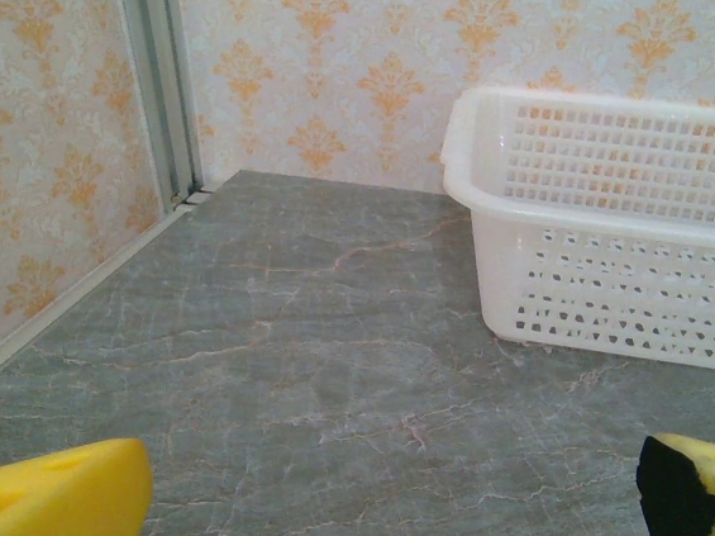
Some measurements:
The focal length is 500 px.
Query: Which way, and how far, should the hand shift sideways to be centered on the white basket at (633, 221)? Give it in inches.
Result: 4 inches to the right
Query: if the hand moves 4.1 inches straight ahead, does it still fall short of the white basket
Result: yes
